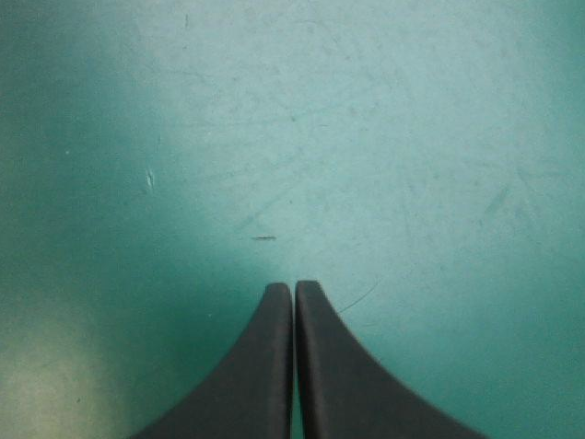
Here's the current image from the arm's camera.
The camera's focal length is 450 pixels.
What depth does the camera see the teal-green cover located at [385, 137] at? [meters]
0.19 meters

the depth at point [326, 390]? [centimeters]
7 centimeters

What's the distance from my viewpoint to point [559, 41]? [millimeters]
210 millimeters

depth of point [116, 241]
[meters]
0.17 meters

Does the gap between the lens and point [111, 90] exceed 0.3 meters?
No

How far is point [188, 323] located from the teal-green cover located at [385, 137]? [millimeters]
110 millimeters

